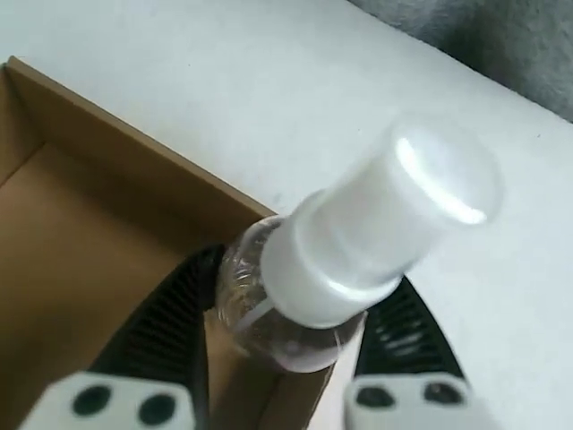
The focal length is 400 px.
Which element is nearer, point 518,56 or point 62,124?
point 62,124

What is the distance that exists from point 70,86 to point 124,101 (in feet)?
0.087

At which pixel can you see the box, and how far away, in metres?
(116, 153), 0.165 metres

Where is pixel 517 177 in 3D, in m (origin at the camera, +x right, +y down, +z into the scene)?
(0.130, -0.022, 0.237)

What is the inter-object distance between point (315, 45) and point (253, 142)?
0.255ft

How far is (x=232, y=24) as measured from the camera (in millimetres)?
233

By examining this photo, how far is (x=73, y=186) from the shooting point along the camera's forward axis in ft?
0.600

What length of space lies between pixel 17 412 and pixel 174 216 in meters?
0.096

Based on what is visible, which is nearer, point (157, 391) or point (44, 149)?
point (157, 391)

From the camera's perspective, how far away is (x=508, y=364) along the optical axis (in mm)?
197

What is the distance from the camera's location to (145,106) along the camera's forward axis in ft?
0.673

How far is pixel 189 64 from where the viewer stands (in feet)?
0.717

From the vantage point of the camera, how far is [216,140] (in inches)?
8.13

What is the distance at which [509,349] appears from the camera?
0.200 metres

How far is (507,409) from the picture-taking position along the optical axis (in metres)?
0.190

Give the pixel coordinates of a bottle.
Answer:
(260, 309)

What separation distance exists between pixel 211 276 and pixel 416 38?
22.0 cm

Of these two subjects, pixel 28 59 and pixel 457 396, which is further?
pixel 28 59

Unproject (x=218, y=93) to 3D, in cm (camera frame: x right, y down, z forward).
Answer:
(-4.1, -6.5, 21.6)
